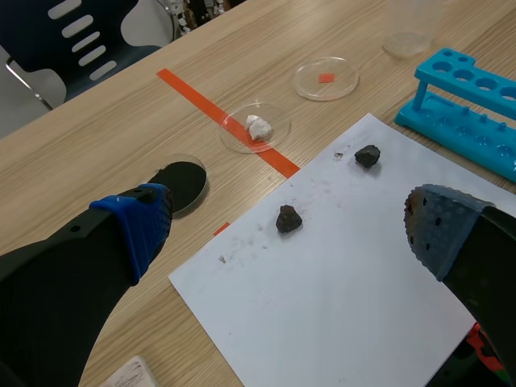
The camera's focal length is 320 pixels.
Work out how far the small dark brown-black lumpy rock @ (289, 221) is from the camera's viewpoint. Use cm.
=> 31.0 centimeters.
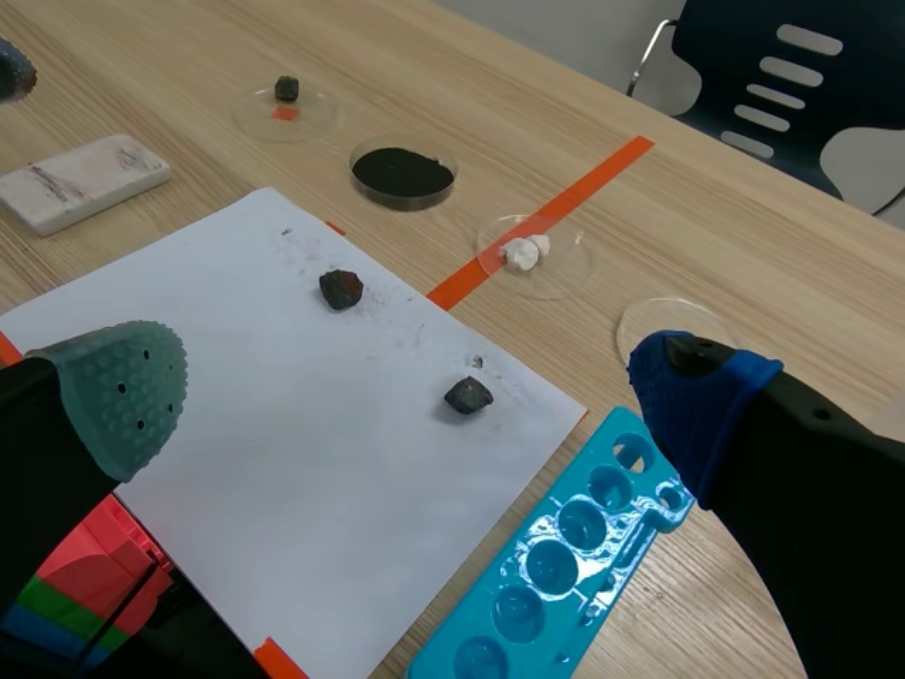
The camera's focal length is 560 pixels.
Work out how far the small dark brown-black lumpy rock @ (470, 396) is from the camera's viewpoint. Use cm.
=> 32.2 centimeters.
